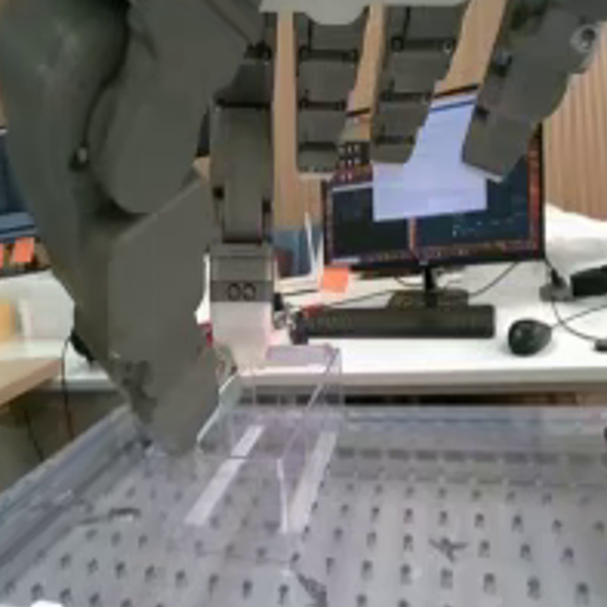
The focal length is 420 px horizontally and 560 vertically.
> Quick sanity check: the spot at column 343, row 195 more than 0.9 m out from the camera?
Yes
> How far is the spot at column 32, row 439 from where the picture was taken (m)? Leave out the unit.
1.755
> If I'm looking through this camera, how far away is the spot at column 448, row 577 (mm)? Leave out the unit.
254
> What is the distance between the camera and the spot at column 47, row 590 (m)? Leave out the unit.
0.287
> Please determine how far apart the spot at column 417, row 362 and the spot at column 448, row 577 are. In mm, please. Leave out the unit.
524
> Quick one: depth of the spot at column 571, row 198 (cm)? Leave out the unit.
223.0
